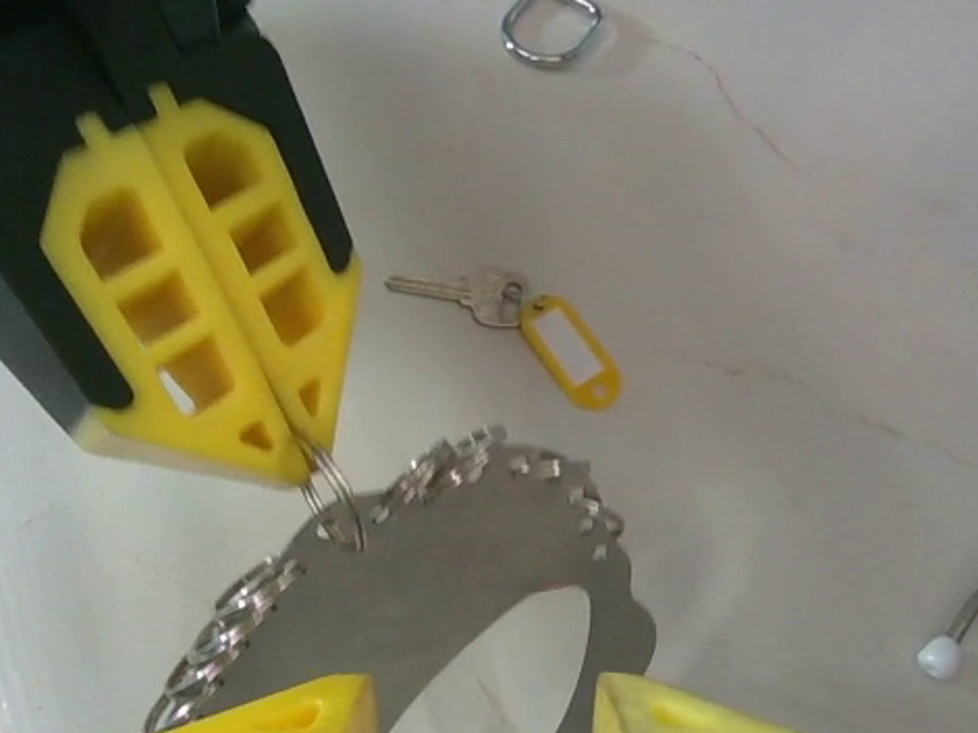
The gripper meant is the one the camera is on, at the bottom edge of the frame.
sideways alignment to the yellow tag @ (542, 331): 2 cm to the right
approach-axis distance from fingertips to the yellow tag @ (542, 331): 22 cm
